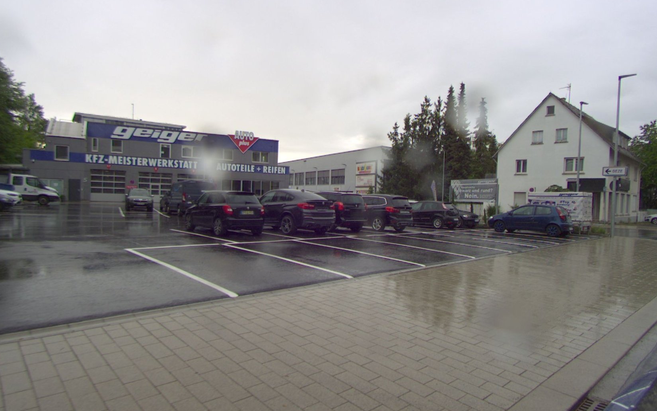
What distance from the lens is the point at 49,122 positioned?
39.3 meters

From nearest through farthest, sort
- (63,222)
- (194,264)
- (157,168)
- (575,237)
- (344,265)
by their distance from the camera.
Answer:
(194,264) → (344,265) → (575,237) → (63,222) → (157,168)

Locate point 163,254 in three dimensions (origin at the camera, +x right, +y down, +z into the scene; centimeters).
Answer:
(-354, 101, 828)

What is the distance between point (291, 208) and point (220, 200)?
8.23 feet

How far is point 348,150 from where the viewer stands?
3070 inches

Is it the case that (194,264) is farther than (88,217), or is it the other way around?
(88,217)

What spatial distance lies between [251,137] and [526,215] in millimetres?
38293

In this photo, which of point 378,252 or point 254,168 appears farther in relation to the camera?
point 254,168

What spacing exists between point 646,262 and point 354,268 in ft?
30.9

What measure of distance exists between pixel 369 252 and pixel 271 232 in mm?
5156

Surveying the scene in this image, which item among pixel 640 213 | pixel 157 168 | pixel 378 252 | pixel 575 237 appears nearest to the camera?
pixel 378 252

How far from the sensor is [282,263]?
8183mm

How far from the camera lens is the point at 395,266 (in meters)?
8.55

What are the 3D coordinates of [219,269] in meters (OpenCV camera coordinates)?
(-2.00, 1.12, 7.14)

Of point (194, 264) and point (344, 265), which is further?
point (344, 265)

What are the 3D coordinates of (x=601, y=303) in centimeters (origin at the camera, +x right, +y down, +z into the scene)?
(1422, 493, 2138)

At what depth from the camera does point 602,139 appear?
3610 cm

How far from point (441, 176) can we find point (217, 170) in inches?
1066

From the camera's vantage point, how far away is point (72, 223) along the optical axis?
38.5 m

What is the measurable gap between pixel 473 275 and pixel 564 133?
36660 mm

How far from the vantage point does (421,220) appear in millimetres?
21926

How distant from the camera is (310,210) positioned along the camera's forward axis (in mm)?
13754

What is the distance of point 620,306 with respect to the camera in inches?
819
